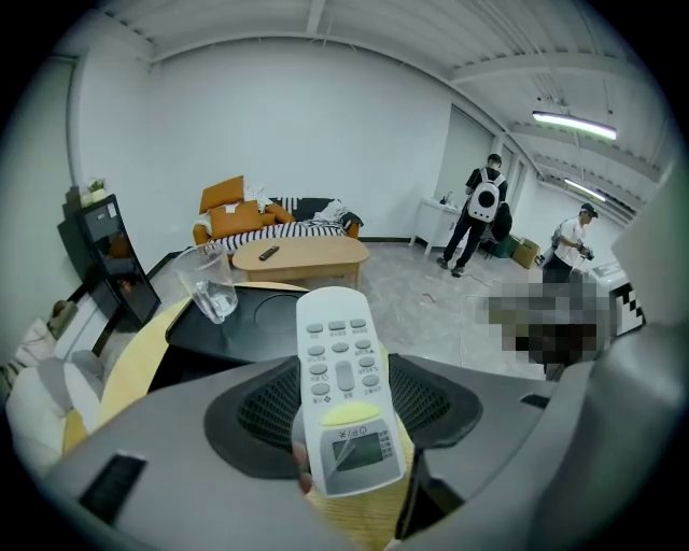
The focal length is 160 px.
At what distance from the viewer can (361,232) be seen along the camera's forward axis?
2488 millimetres

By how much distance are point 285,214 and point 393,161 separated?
165.7cm

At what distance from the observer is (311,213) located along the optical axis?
1965mm

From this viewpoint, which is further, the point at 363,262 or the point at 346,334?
the point at 363,262

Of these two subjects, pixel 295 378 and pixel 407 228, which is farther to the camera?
pixel 407 228

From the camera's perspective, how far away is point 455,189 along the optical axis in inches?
99.05

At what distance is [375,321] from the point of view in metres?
1.29

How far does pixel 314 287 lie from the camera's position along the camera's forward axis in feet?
5.04

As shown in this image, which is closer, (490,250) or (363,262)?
(363,262)

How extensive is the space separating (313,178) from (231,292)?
2.09m

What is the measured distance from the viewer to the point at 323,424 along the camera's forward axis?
0.220 feet

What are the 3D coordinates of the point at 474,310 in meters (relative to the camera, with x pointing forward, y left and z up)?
(1.502, -1.442, -0.347)

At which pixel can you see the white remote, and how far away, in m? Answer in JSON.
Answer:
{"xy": [341, 377], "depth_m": 0.078}

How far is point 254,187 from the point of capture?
165.0cm

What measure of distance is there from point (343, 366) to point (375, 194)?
8.214ft

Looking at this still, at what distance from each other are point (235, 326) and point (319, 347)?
0.19 m

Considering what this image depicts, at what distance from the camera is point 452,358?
40.84 inches

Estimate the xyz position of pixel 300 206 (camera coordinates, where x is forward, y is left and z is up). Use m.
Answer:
(1.917, 0.534, 0.920)
